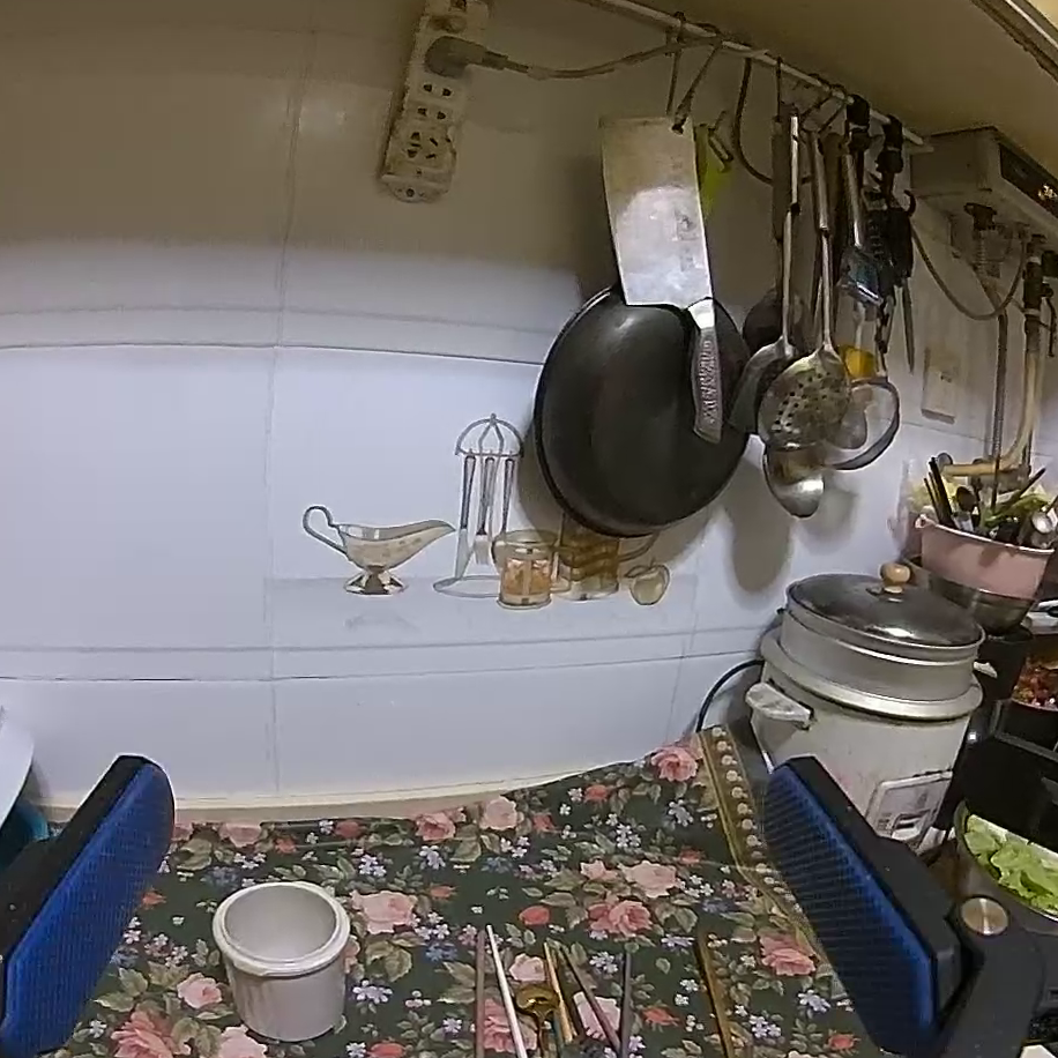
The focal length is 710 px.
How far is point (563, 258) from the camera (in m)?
0.60
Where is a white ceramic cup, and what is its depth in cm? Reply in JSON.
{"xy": [283, 936], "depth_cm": 45.1}
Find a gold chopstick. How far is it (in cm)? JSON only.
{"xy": [707, 967], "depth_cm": 49.1}
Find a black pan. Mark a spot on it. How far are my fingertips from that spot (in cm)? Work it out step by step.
Where the fingertips would meet: pixel (467, 747), depth ≈ 13.1 cm
Black pan: pixel (624, 461), depth ≈ 59.6 cm
Ahead = object depth - fingertip depth = 59.6 - 13.1 = 46.5 cm
Right of the fingertips ≈ 13.4 cm
Down from the fingertips ≈ -12.2 cm
Straight-line distance = √(ahead² + right² + down²) = √(46.5² + 13.4² + (-12.2)²) = 49.9 cm
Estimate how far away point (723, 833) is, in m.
0.66
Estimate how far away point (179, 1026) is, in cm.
40.4
